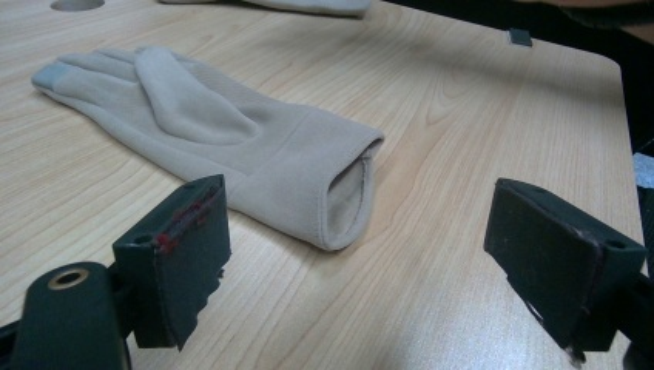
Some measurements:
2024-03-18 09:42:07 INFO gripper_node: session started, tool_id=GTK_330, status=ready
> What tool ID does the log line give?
The tool ID in the log line is GTK_330.
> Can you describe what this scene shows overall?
A fabric glove lies flat with its open end facing the camera, and part of another similar fabric item shows at the top edge. Two dark gripper jaws reach in from the lower left and lower right. The surface beneath has a visible wood grain.
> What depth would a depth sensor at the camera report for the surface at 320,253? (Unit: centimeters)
The distance between the lens and the surface at 320,253 is 15 cm.
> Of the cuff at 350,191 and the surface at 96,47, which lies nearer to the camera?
The cuff at 350,191 and the surface at 96,47 differ in depth, and the closer of them is the cuff at 350,191.
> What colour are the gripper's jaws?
Very dark, nearly black
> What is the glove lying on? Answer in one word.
Table
